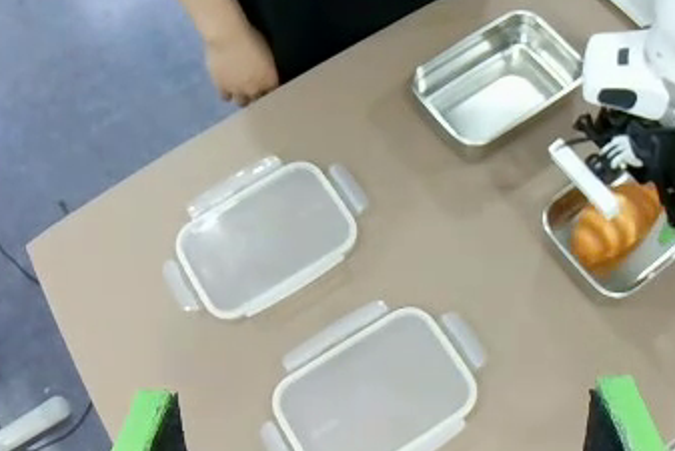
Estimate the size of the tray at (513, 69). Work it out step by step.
Actual span ≈ 18.1 cm
Opposite edges: (435, 121), (558, 36)
Span in pixels = √((558 − 435)² + (121 − 36)²) = 150 px
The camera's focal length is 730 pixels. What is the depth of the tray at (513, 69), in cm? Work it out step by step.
Depth = focal length × actual span / span in pixels = 730 × 18.1 / 150 = 88.1 cm
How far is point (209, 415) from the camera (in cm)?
71.0
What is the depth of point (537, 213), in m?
0.789
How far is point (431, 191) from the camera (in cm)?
81.0
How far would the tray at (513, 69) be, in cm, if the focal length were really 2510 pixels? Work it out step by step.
Depth = focal length × actual span / span in pixels = 2510 × 18.1 / 150 = 302.9 cm
